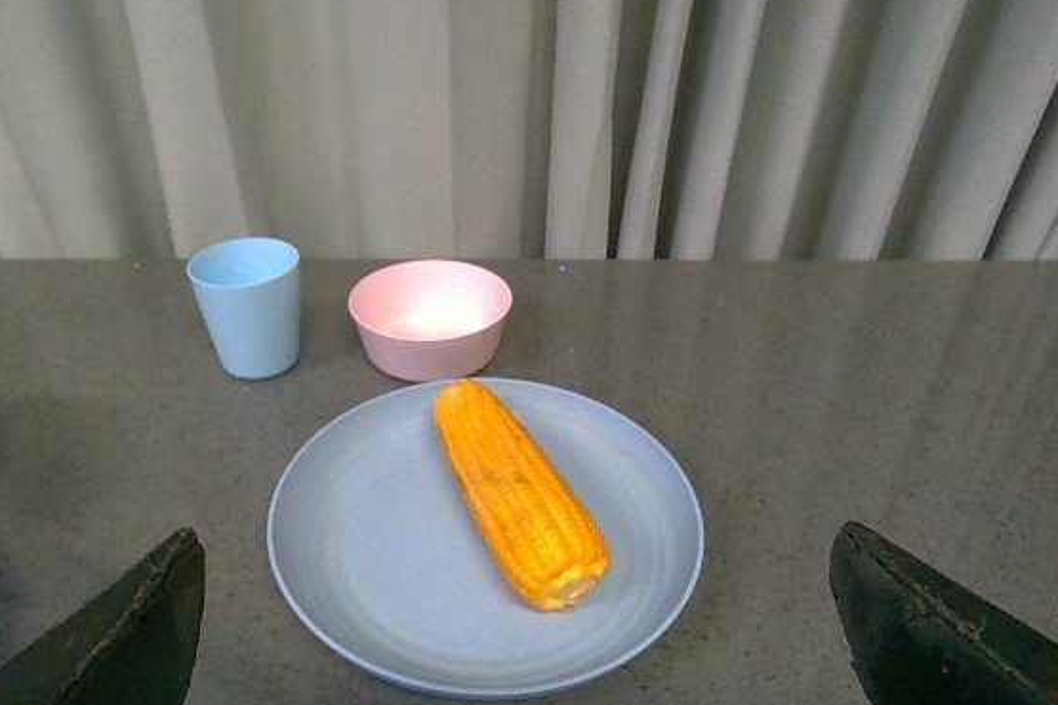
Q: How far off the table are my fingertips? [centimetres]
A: About 23.5 centimeters.
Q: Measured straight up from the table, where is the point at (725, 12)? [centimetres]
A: About 21.9 centimeters.
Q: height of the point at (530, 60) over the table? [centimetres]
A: About 17.8 centimeters.
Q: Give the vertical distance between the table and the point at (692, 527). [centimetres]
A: About 2.8 centimeters.
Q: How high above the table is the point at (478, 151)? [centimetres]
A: About 10.5 centimeters.
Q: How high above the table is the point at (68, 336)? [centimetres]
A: About 0.0 centimeters.
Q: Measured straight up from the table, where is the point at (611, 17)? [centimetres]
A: About 21.7 centimeters.
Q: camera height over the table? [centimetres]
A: About 30.9 centimeters.
